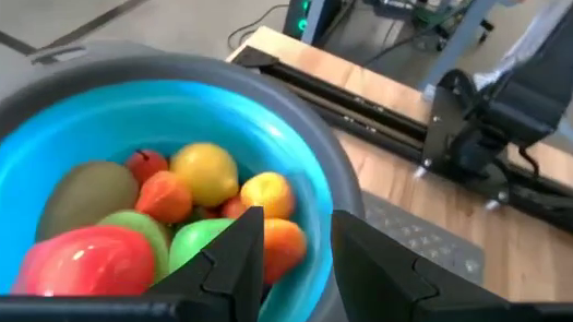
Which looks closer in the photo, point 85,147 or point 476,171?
point 85,147

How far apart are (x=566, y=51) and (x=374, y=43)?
2054 mm

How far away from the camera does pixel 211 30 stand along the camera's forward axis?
2.204 metres

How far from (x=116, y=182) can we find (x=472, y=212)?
46.3 centimetres

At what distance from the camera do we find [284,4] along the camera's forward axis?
2.599 metres

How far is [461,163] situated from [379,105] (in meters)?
0.149

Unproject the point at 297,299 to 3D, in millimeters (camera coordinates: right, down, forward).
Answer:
(5, 66, 168)

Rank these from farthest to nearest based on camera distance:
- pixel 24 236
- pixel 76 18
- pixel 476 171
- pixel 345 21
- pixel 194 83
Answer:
1. pixel 345 21
2. pixel 76 18
3. pixel 476 171
4. pixel 194 83
5. pixel 24 236

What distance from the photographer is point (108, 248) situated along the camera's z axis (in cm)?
14.1

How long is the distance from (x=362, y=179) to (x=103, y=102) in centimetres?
35.3

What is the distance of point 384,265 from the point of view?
2.78 inches

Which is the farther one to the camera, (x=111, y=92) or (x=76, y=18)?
(x=76, y=18)

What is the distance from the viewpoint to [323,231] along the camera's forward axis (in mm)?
190

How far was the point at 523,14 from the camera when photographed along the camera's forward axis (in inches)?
121.18

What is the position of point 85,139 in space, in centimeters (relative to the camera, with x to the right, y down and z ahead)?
(-12.5, -1.4, 21.3)

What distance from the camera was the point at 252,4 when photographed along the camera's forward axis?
251.1cm

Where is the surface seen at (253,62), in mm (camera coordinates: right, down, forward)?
(-53, -157, 567)

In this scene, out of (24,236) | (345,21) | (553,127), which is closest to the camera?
(24,236)

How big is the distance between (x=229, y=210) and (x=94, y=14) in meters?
2.333

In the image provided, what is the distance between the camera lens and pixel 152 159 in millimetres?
223

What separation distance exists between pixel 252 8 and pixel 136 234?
258.7cm

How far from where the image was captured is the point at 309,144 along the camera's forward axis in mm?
216

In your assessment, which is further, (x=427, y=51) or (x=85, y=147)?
(x=427, y=51)
